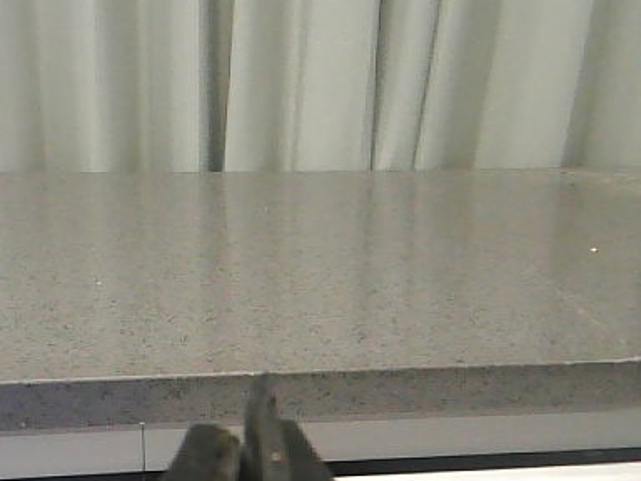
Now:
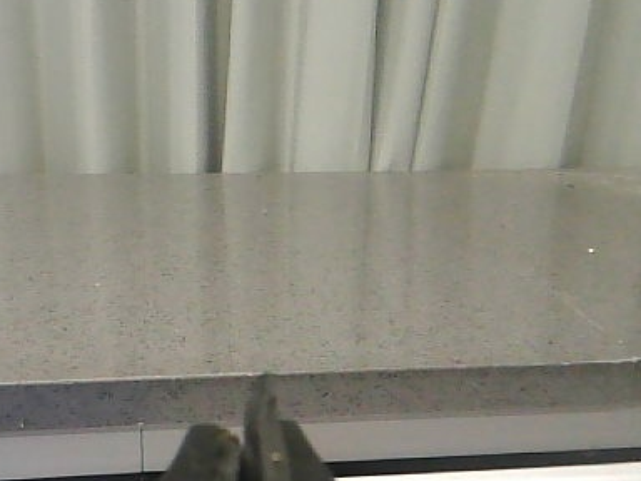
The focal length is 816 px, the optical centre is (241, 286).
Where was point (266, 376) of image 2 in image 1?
[267, 376]
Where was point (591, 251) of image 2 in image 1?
[594, 250]
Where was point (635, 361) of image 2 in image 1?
[637, 361]
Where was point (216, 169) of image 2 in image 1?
[217, 168]
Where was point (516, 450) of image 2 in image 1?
[518, 449]
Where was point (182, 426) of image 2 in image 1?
[183, 425]
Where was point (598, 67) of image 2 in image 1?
[600, 66]
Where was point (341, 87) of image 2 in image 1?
[343, 86]
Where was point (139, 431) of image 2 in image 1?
[140, 430]
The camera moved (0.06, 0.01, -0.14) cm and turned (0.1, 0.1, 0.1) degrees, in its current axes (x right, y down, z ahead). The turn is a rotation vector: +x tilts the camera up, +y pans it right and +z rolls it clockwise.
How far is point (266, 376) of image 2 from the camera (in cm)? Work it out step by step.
In image 1: (267, 376)
Lens distortion: small
Without the rotation = (267, 376) rotated by (-0.1, -0.1, -0.1) degrees = (266, 377)
Disparity in y = 377 − 376 = 1 px, too small to triangulate
Depth ≈ 60.0 cm
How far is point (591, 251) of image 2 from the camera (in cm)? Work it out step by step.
In image 1: (594, 250)
Lens distortion: small
Without the rotation = (594, 250) rotated by (-0.1, -0.1, -0.1) degrees = (592, 251)
Disparity in x = 592 − 591 = 1 px, too small to triangulate
Depth ≈ 84.5 cm
